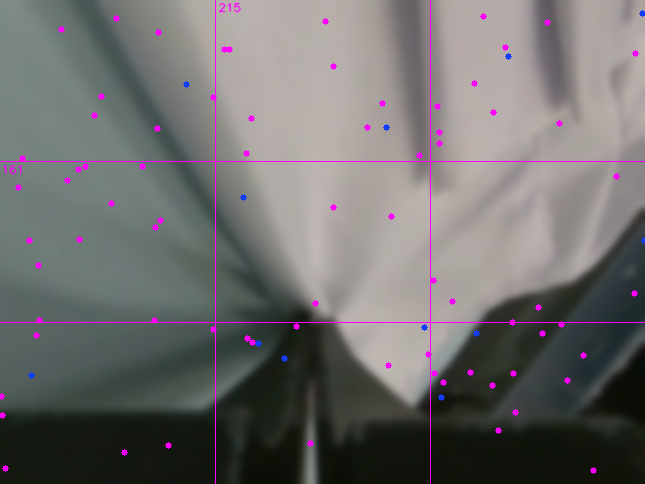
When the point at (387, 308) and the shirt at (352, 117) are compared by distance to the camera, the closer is the shirt at (352, 117).
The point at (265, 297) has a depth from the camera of 13 cm.
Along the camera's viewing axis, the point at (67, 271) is 9 cm out.
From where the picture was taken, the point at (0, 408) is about 10 cm away.
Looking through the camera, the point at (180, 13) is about 8 cm away.
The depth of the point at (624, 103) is 21 cm.
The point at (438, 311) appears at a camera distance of 19 cm.
